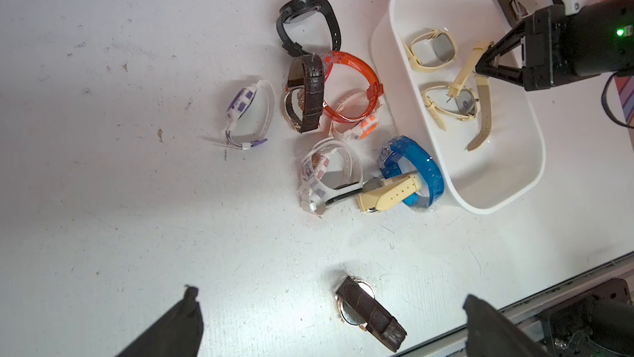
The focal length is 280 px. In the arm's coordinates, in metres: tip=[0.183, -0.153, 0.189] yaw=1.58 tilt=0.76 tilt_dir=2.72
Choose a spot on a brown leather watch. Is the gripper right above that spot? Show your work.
Brown leather watch: pixel (384, 327)
Spot straight below the gripper: (258, 257)
Gap right in the picture ~ 0.099 m
Gap up in the picture ~ -0.051 m
Picture right, in the arm's axes = (cos(yaw), sin(yaw)) = (cos(1.58), sin(1.58)) = (-0.009, 1.000)
Picture up, in the arm's axes = (-sin(yaw), cos(yaw)) = (-1.000, -0.009)
Move = gap right * picture right + gap up * picture up = 0.099 * (-0.009, 1.000) + (-0.051) * (-1.000, -0.009) = (0.050, 0.099) m
Goal = tip + move = (0.183, -0.153) + (0.050, 0.099) = (0.233, -0.054) m
Distance to move = sqrt(0.050**2 + 0.099**2) = 0.111 m
Lined up (within 0.02 m)? 0.111 >= 0.02, so no
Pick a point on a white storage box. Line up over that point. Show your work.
White storage box: pixel (489, 175)
Spot straight below the gripper: (258, 257)
Gap right in the picture ~ 0.301 m
Gap up in the picture ~ 0.086 m
Picture right, in the arm's axes = (cos(yaw), sin(yaw)) = (cos(1.58), sin(1.58)) = (-0.009, 1.000)
Picture up, in the arm's axes = (-sin(yaw), cos(yaw)) = (-1.000, -0.009)
Move = gap right * picture right + gap up * picture up = 0.301 * (-0.009, 1.000) + 0.086 * (-1.000, -0.009) = (-0.089, 0.300) m
Goal = tip + move = (0.183, -0.153) + (-0.089, 0.300) = (0.094, 0.147) m
Distance to move = sqrt((-0.089)**2 + 0.300**2) = 0.313 m
Lined up before the move (within 0.02 m)? 0.313 >= 0.02, so no
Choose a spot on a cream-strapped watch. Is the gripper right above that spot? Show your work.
Cream-strapped watch: pixel (440, 36)
Spot straight below the gripper: (258, 257)
Gap right in the picture ~ 0.216 m
Gap up in the picture ~ 0.249 m
Picture right, in the arm's axes = (cos(yaw), sin(yaw)) = (cos(1.58), sin(1.58)) = (-0.009, 1.000)
Picture up, in the arm's axes = (-sin(yaw), cos(yaw)) = (-1.000, -0.009)
Move = gap right * picture right + gap up * picture up = 0.216 * (-0.009, 1.000) + 0.249 * (-1.000, -0.009) = (-0.251, 0.214) m
Goal = tip + move = (0.183, -0.153) + (-0.251, 0.214) = (-0.068, 0.061) m
Distance to move = sqrt((-0.251)**2 + 0.214**2) = 0.330 m
Lined up (within 0.02 m)? 0.330 >= 0.02, so no
